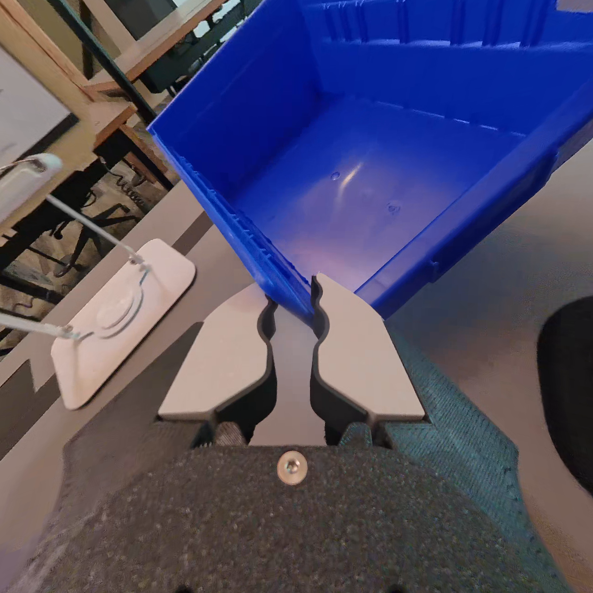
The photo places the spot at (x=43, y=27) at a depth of 3970 millimetres.
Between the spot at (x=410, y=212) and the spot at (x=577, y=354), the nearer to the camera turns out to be the spot at (x=577, y=354).
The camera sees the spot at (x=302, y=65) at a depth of 285 millimetres.
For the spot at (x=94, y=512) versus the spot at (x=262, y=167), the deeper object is the spot at (x=262, y=167).
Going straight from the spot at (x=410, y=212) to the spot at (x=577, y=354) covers 132 millimetres.
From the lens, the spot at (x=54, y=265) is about 2326 millimetres away.
